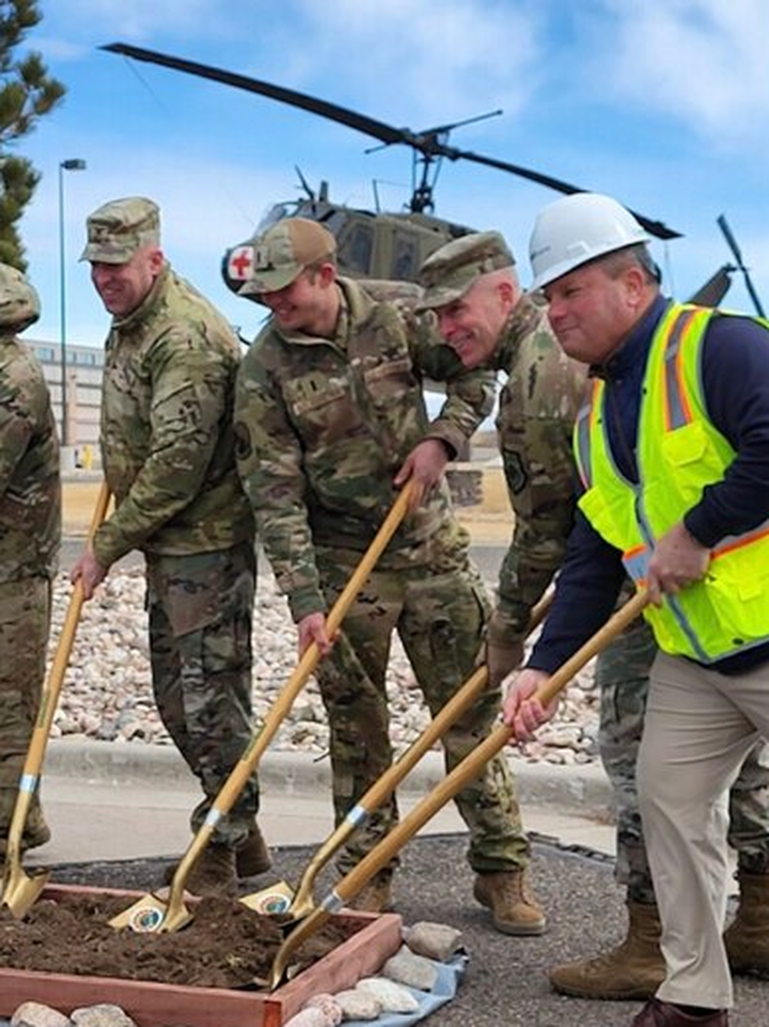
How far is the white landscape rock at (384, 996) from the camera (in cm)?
414.1
